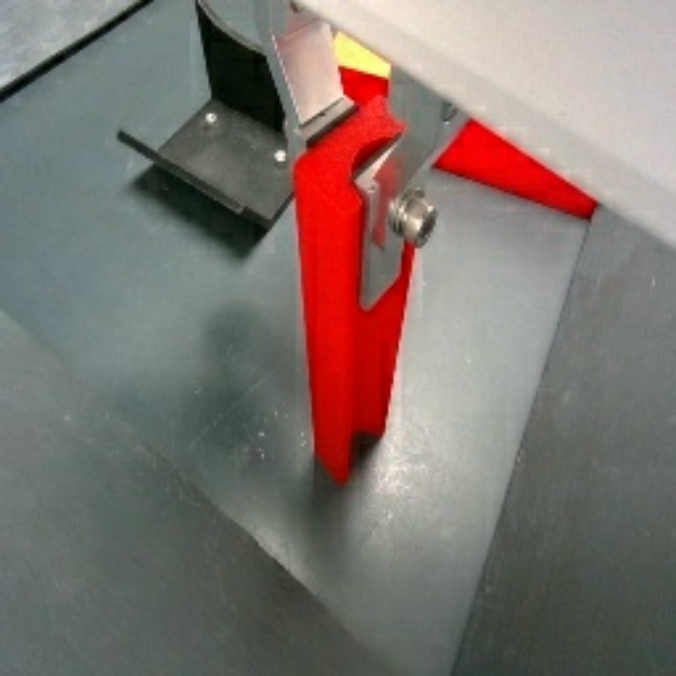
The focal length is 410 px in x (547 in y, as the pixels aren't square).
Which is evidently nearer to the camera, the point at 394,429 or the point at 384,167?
the point at 384,167

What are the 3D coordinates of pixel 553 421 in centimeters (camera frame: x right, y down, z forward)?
(12.4, 3.5, 22.8)

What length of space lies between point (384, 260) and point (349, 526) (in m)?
0.12

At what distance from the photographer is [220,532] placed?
0.668 ft

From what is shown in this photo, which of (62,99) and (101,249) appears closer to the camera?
(101,249)

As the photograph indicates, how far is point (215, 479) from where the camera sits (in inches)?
9.11

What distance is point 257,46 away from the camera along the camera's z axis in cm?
32.7

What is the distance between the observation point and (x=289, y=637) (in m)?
0.17

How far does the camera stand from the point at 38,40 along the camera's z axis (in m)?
0.40

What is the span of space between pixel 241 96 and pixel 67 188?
6.13 inches

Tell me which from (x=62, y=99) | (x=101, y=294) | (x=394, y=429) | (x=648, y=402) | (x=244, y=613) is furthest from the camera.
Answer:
(x=62, y=99)

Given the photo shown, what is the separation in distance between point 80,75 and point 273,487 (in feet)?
1.26

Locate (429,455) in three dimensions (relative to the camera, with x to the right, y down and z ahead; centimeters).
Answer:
(5.7, 5.1, 23.8)

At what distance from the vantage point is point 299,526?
220 millimetres

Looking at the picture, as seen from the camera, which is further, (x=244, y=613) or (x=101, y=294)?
(x=101, y=294)

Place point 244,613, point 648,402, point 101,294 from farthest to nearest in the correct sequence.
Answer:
point 101,294
point 648,402
point 244,613

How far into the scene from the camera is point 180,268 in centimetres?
29.9

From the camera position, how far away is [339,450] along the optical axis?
8.67 inches

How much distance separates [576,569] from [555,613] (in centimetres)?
1.7

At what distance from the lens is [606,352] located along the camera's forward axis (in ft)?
0.76

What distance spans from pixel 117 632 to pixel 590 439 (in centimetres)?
21.8

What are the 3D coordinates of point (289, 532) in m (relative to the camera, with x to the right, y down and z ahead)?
(-0.022, 0.078, 0.219)

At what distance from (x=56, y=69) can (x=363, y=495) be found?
0.44m
